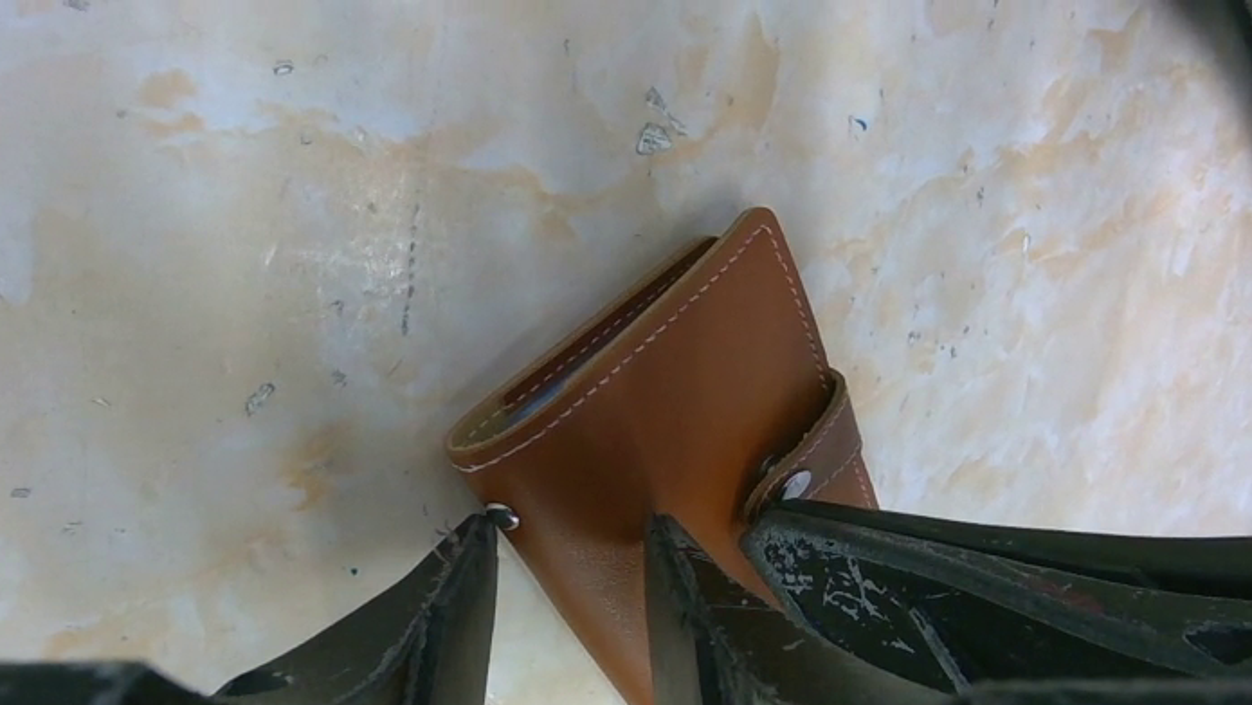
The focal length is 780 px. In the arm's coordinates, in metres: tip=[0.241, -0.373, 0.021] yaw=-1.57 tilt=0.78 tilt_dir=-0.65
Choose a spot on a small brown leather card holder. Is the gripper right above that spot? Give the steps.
Small brown leather card holder: pixel (683, 419)
Spot straight below the gripper: (566, 534)
Gap right in the picture ≈ 0.024 m
Gap up in the picture ≈ 0.021 m
Picture right, in the arm's axes = (cos(yaw), sin(yaw)) = (cos(-1.57), sin(-1.57)) = (0.001, -1.000)
Picture up, in the arm's axes = (-sin(yaw), cos(yaw)) = (1.000, 0.001)
Move = gap right × picture right + gap up × picture up = 0.024 × (0.001, -1.000) + 0.021 × (1.000, 0.001) = (0.021, -0.024) m
New position = tip + move = (0.241, -0.373) + (0.021, -0.024) = (0.262, -0.397) m
Distance to move = √(0.021² + (-0.024)²) = 0.032 m
Lined up (within 0.02 m)? 0.032 ≥ 0.02, so no
